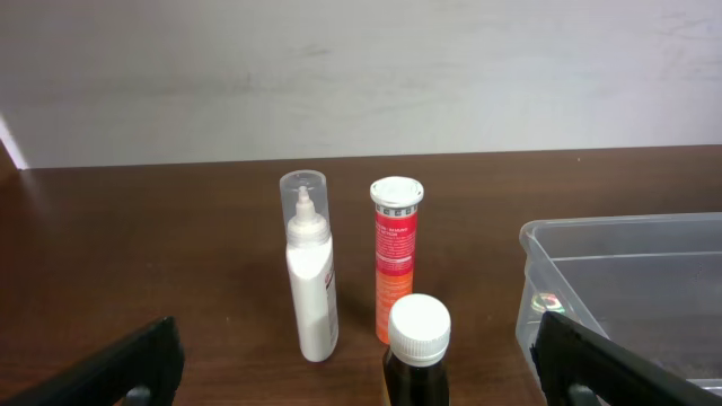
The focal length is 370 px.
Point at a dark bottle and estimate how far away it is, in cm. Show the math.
Position in the image: (420, 320)
Opposite edges: (388, 349), (445, 350)
Size in pixels = sqrt((445 - 388)**2 + (350 - 349)**2) = 57 px
Real size ~ 2.7 cm
Distance from the camera = focal length * real size / size in pixels = 370 * 2.7 / 57 = 17.5 cm
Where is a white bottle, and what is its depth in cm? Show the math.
Position in the image: (309, 248)
Opposite edges: (290, 275), (333, 272)
Size in pixels = sqrt((333 - 290)**2 + (275 - 272)**2) = 43 px
Real size ~ 2.9 cm
Distance from the camera = focal length * real size / size in pixels = 370 * 2.9 / 43 = 25.0 cm
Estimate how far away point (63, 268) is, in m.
0.392
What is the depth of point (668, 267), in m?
0.283
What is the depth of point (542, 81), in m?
0.573
